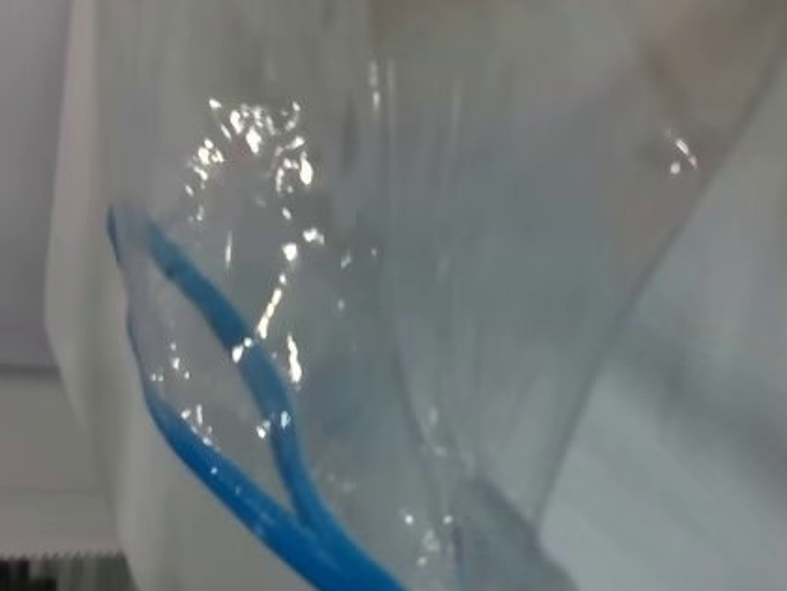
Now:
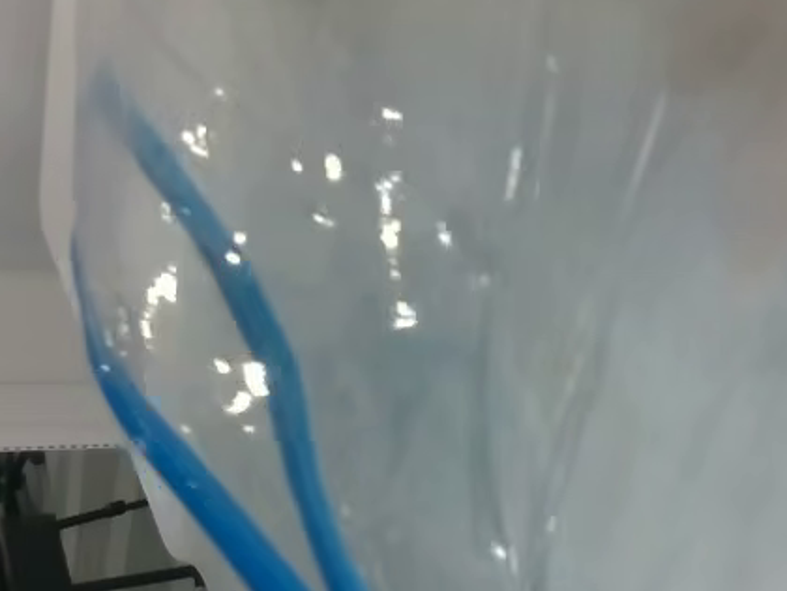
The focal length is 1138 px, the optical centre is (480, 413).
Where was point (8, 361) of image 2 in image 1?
[16, 466]
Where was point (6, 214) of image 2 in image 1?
[15, 315]
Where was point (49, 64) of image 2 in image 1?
[56, 173]
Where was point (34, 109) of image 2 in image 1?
[42, 215]
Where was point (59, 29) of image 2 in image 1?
[64, 139]
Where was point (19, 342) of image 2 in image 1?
[27, 447]
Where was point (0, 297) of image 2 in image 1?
[10, 402]
